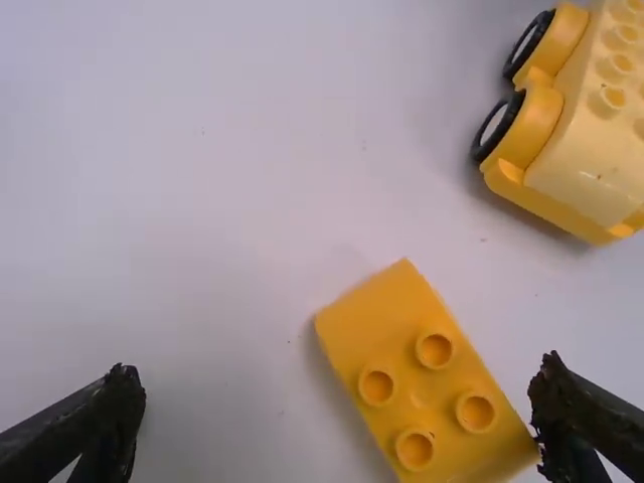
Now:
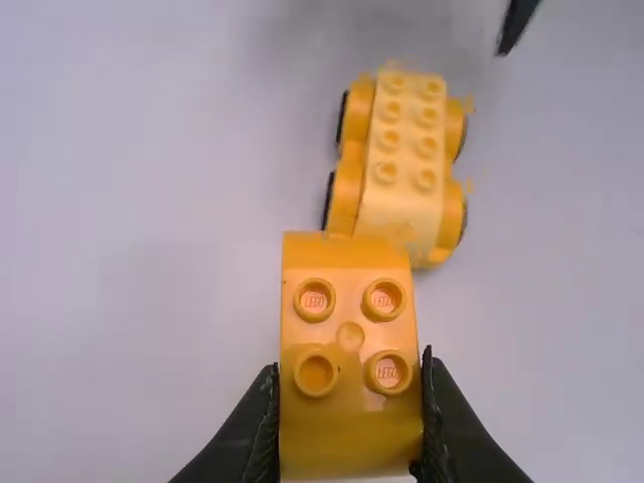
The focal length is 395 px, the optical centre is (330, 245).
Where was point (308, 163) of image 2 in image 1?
[467, 87]
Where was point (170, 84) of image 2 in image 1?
out of view
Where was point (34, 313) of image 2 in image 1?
[111, 135]
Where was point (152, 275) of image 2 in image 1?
[260, 142]
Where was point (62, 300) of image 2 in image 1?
[147, 133]
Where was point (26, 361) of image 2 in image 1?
[86, 186]
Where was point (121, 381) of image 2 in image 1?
[190, 249]
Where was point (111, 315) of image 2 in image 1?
[199, 169]
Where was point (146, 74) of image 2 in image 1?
out of view
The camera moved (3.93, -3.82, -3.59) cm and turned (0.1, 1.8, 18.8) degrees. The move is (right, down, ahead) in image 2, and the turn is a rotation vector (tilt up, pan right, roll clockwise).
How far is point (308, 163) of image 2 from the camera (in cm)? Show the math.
Match in image 1: (467, 87)
Lens distortion: small
Without the rotation = (467, 87) rotated by (-0.1, -1.8, -18.8) degrees = (396, 56)
Disparity in y = 56 - 163 = -107 px
Pixels from centre = 56 - 245 = -189 px
Depth = (focal length * move down - pixels from centre * move ahead) / disparity = (395 * (-3.82) - (-189) * (-3.59)) / (-107) = (-1508.9 - 678.51) / (-107) = -2187.41 / (-107) = 20.4 cm
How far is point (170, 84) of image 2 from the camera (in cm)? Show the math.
Match in image 1: out of view, so can't triangulate
Depth by eye ~ 21.4 cm
